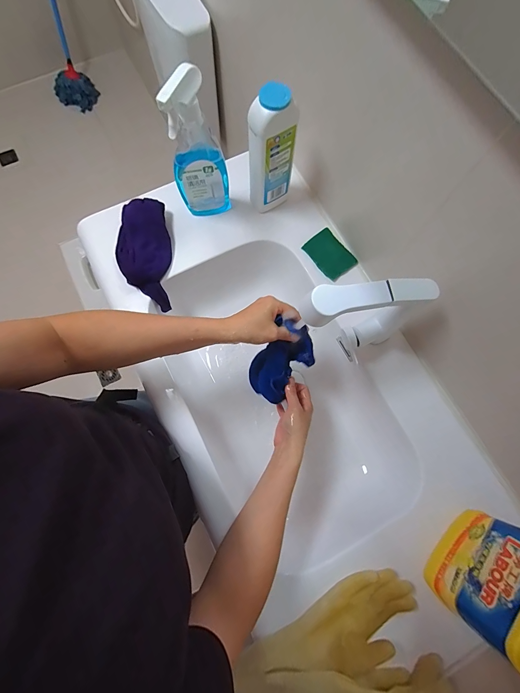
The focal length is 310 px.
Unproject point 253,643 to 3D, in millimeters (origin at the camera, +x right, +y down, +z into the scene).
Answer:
(-10, 459, 474)

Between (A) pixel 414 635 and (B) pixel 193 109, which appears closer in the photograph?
(B) pixel 193 109

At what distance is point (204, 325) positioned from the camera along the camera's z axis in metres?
0.427

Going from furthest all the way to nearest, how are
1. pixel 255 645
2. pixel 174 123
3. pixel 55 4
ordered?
pixel 55 4
pixel 255 645
pixel 174 123

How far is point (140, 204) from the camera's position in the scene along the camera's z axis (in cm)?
60.2

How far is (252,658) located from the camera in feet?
1.524

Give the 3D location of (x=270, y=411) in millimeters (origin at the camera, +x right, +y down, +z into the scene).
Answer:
(24, 143, 673)

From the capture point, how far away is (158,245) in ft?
1.988

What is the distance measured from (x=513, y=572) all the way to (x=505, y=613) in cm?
4.8

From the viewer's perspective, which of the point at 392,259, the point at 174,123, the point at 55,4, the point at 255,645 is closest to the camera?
the point at 174,123

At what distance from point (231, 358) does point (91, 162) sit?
1.934 metres

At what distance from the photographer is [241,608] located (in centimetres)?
36.4

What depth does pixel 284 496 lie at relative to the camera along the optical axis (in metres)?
0.458

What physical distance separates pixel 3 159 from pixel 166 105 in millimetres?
1913

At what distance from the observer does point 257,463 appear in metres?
0.635

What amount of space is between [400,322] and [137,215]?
0.529 meters

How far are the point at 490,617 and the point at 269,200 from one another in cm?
70.9

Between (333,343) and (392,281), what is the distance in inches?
11.04

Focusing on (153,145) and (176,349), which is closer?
(176,349)

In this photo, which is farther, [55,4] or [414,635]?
[55,4]

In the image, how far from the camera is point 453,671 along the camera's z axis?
17.74 inches

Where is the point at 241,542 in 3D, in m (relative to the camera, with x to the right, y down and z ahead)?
(-0.025, 0.269, 0.420)

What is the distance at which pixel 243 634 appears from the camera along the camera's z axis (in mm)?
354
